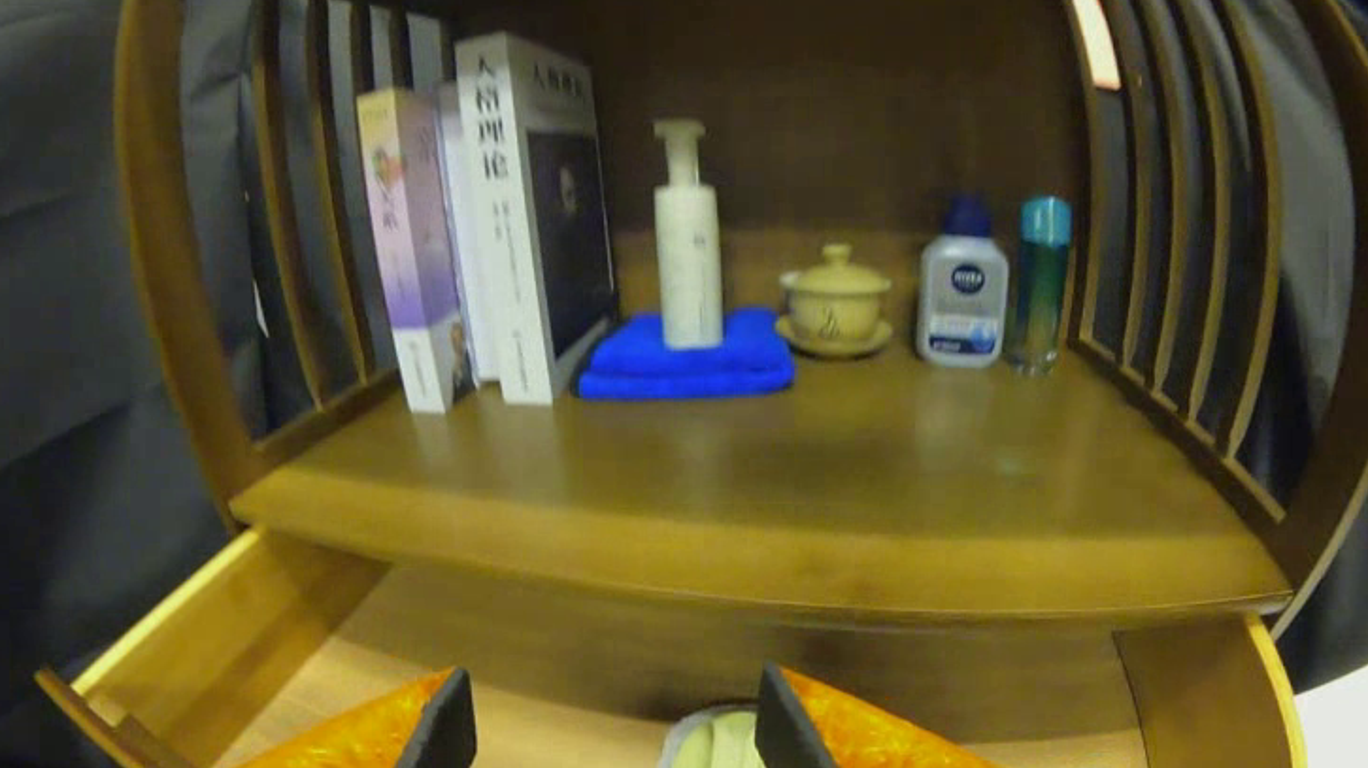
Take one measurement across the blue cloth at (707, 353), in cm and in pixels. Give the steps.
Actual size: about 12.7 cm
Endpoints: (589, 361), (787, 349)
Apparent size = sqrt((787 - 589)^2 + (361 - 349)^2) = 198 px
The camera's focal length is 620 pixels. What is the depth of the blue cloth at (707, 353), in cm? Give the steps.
Depth = focal length * actual size / apparent size = 620 * 12.7 / 198 = 39.8 cm
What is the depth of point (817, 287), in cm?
40.0
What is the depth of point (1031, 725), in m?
0.237
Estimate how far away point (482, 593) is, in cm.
39.3
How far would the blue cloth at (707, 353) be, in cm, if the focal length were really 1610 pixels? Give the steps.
Depth = focal length * actual size / apparent size = 1610 * 12.7 / 198 = 103.3 cm
